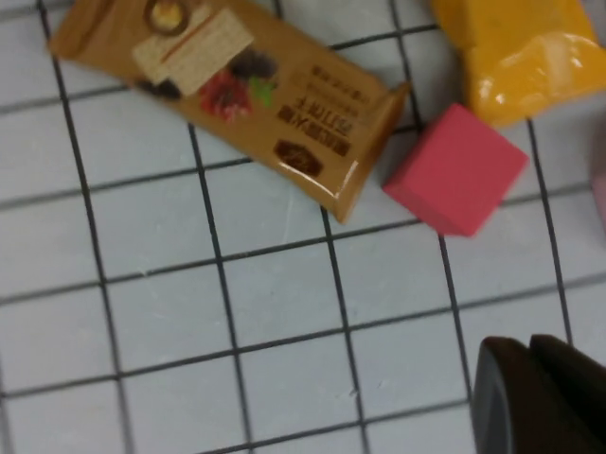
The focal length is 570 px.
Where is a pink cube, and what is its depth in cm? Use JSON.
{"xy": [461, 167], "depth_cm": 22.2}
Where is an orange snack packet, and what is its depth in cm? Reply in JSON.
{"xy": [533, 56], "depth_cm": 23.6}
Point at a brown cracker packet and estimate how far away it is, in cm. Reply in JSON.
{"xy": [240, 73], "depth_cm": 24.0}
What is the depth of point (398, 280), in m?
0.26
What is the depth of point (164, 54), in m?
0.24
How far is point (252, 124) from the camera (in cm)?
23.9
